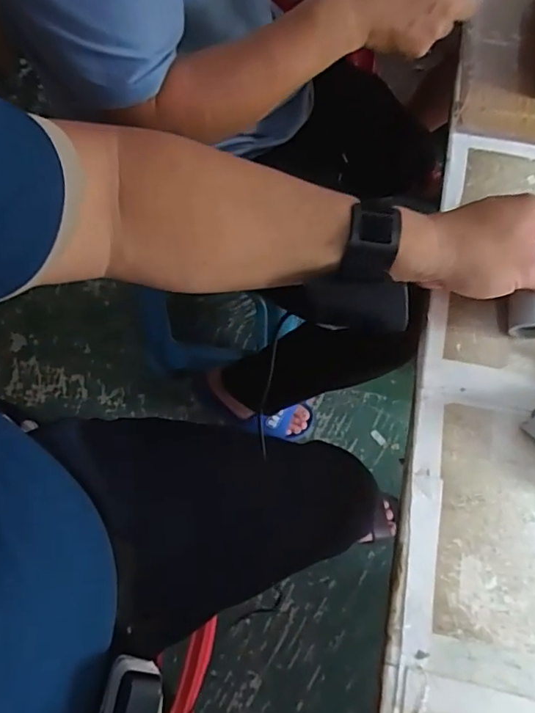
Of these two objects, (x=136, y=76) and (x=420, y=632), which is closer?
(x=420, y=632)

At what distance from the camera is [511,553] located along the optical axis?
36.3 cm

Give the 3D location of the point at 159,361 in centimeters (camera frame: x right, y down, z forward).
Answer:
(-24.2, 1.4, 115.5)

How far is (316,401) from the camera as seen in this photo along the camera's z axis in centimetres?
120.5

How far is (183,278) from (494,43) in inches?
19.41

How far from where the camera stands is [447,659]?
331 millimetres

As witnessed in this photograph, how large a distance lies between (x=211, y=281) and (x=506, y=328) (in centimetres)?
25.0

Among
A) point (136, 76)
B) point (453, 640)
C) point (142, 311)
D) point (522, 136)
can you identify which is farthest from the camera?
point (142, 311)

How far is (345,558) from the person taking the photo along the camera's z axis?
1.052 meters

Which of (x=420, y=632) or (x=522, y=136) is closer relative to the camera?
(x=420, y=632)

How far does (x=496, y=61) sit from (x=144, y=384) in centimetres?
87.1

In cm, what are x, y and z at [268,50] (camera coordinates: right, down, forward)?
(0.0, -27.9, 48.6)

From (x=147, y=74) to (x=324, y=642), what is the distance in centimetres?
98.5

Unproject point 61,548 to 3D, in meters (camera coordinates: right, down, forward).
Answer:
(-0.136, 0.127, 0.336)

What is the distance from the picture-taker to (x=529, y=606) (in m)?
0.348

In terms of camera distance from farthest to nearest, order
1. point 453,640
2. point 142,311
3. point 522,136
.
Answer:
point 142,311
point 522,136
point 453,640

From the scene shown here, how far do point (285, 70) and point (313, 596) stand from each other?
91.7 cm

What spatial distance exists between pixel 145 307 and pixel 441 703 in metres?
1.136

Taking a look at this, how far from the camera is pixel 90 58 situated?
46.7 centimetres

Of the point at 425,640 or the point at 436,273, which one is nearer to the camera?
the point at 425,640

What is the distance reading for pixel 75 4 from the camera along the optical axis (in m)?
0.428

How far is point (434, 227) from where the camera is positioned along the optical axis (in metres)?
0.372

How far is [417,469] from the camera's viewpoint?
0.388 meters
